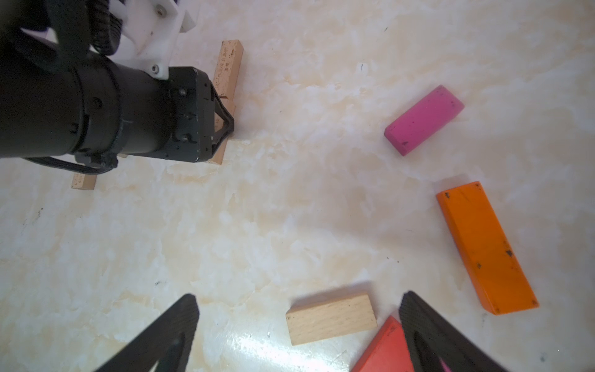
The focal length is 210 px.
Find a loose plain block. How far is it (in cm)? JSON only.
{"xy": [332, 318], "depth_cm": 18.0}
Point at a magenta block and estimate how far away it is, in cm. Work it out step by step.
Location: (423, 118)
Opposite edges: (412, 106), (434, 133)
Apparent size = sqrt((434 - 412)^2 + (133 - 106)^2) = 35 px
True size: about 3.0 cm
Distance from the camera = focal length * true size / apparent size = 210 * 3.0 / 35 = 18.0 cm
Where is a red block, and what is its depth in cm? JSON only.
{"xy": [383, 348], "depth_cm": 16.6}
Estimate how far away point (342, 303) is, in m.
0.18
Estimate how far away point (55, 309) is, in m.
0.28
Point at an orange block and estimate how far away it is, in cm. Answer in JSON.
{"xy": [486, 248], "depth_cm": 16.0}
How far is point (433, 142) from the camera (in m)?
0.20
